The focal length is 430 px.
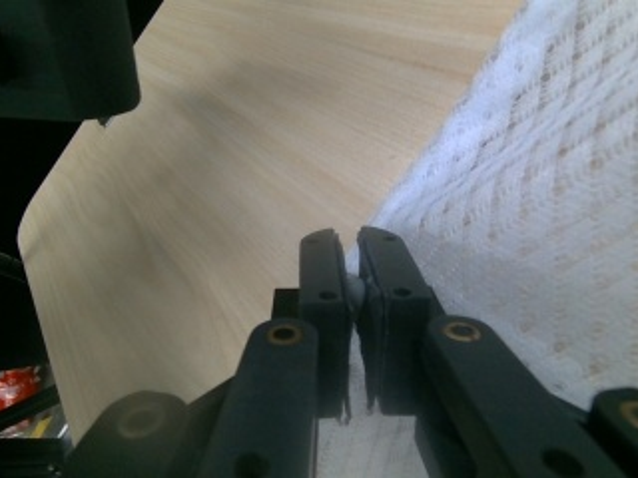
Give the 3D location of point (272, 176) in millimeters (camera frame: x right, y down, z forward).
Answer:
(-17, -23, 160)

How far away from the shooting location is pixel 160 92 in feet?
0.791

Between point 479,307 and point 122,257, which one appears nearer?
point 479,307

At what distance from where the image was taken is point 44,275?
244 millimetres

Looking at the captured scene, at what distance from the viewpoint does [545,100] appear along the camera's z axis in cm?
10.7

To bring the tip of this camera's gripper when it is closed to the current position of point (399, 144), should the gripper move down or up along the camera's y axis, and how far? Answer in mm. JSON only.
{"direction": "up", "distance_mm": 35}

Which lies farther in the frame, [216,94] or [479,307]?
[216,94]

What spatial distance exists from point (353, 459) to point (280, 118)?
12.3 cm

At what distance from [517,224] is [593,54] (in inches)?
1.67

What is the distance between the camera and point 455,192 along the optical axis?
115 mm

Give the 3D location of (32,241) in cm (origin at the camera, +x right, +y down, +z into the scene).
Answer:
(-18.3, 0.2, 27.1)

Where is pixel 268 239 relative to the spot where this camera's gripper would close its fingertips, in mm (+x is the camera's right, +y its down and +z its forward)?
(-24, -6, 37)

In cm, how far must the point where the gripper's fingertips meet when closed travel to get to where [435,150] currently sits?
4.3

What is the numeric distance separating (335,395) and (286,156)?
102 mm

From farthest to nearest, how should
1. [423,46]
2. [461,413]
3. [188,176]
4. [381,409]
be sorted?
1. [188,176]
2. [423,46]
3. [381,409]
4. [461,413]

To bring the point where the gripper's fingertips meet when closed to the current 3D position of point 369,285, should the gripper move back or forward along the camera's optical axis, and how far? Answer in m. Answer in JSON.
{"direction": "back", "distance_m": 0.031}

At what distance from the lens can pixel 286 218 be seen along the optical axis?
5.84 inches

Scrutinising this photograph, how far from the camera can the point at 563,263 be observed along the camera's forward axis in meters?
0.093

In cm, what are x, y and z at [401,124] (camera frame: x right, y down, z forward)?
(2.5, -3.5, 13.4)

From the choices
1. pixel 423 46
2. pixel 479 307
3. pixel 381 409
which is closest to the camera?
pixel 381 409

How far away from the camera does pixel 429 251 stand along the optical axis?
11.3cm

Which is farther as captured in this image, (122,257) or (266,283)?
(122,257)

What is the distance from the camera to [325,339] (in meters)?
0.073

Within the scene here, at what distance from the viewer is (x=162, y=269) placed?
0.588ft

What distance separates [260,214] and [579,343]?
0.105m

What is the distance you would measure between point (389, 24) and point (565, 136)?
8.0cm
